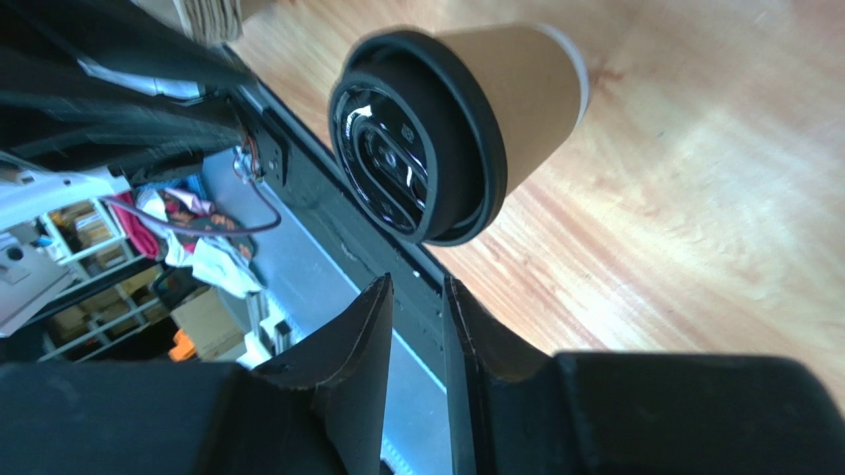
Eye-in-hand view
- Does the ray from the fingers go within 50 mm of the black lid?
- yes
